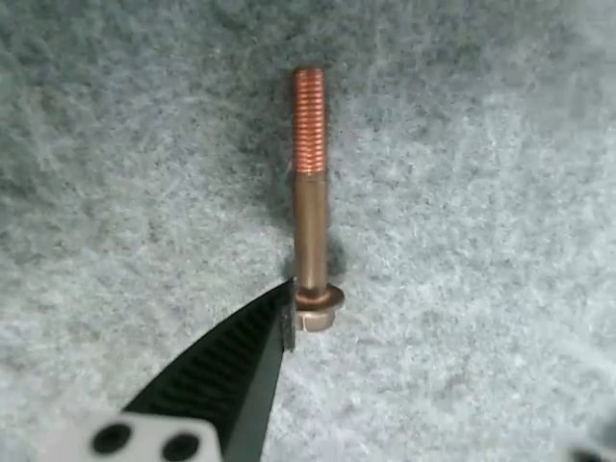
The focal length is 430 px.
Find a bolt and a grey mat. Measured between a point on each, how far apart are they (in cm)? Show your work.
Bolt: at (310, 192), depth ≈ 12.0 cm
Grey mat: at (481, 144), depth ≈ 13.2 cm
Offset in the image plane ≈ 5.4 cm
Depth offset = 13.2 − 12.0 = 1.2 cm
Total distance = √(offset in the image plane² + depth offset²) = √(5.4² + 1.2²) = 5.5 cm
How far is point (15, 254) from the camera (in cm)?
12.0
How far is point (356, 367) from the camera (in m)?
0.153
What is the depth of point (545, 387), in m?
0.172
